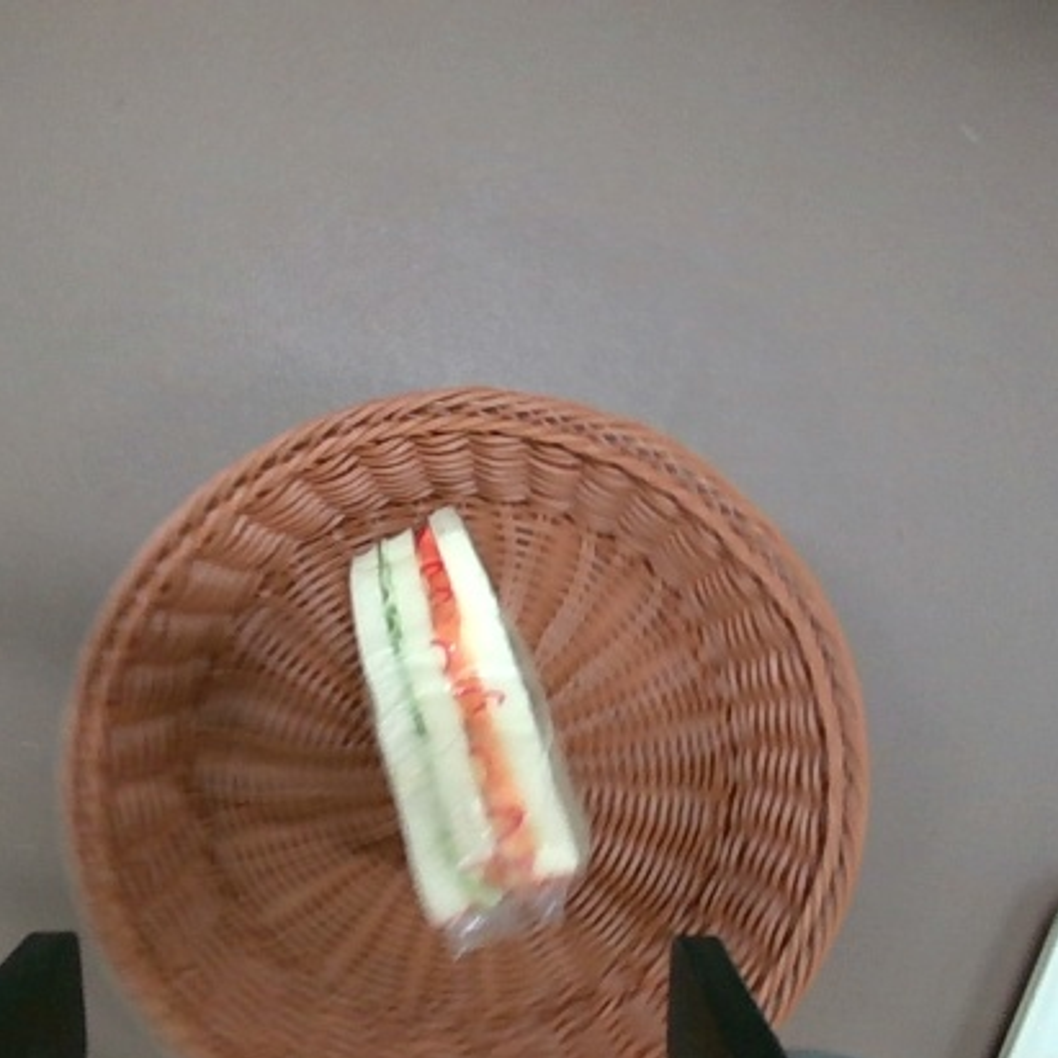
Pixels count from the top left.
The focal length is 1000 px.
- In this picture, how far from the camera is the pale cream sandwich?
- About 0.308 meters from the camera.
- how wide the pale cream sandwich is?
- Probably around 0.054 meters.
